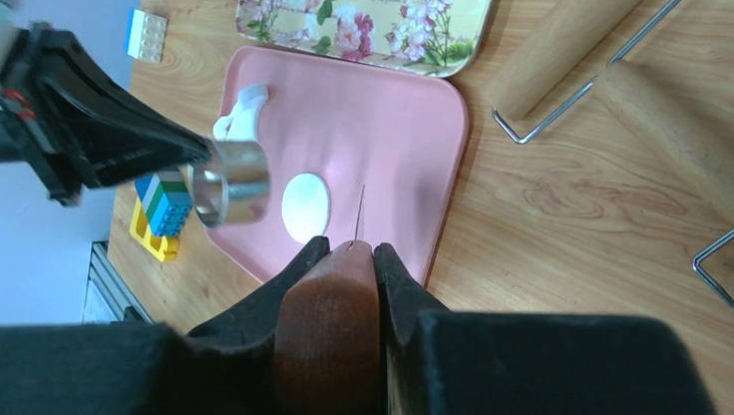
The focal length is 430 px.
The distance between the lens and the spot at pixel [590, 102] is 236 millimetres.
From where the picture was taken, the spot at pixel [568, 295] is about 247 millimetres away.
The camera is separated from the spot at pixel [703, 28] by 202 millimetres.
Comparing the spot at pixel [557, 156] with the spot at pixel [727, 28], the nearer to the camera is the spot at pixel [727, 28].
